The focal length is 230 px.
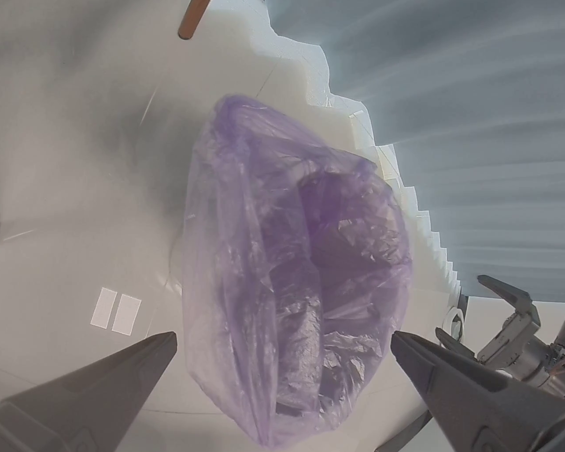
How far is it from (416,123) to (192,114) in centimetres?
52.6

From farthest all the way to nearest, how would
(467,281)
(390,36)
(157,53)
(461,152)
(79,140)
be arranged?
(467,281) > (461,152) > (390,36) > (157,53) > (79,140)

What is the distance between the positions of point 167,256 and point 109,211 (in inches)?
3.98

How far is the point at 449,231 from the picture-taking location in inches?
35.27

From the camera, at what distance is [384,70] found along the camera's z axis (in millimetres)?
392

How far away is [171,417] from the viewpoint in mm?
281

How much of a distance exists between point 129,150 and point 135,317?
0.764ft

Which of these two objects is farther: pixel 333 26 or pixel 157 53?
pixel 333 26

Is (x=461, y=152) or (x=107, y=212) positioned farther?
(x=461, y=152)

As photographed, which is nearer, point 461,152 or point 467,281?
point 461,152

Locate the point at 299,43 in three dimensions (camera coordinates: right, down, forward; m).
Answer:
(0.044, -0.456, 0.478)

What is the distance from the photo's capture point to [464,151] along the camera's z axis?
1.721ft

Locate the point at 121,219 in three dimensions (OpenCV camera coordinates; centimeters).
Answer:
(-21.4, -0.9, 26.5)

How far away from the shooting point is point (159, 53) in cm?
28.4

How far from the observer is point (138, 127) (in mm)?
276

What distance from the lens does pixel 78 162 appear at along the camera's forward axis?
0.23 m

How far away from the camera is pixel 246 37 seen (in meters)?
0.38

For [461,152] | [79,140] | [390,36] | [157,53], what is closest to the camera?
[79,140]

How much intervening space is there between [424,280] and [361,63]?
3.136 feet

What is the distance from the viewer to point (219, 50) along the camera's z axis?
13.77 inches

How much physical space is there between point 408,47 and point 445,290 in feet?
4.77

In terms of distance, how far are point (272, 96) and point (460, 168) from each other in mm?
569

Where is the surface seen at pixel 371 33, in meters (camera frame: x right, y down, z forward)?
(0.184, -0.393, 0.362)
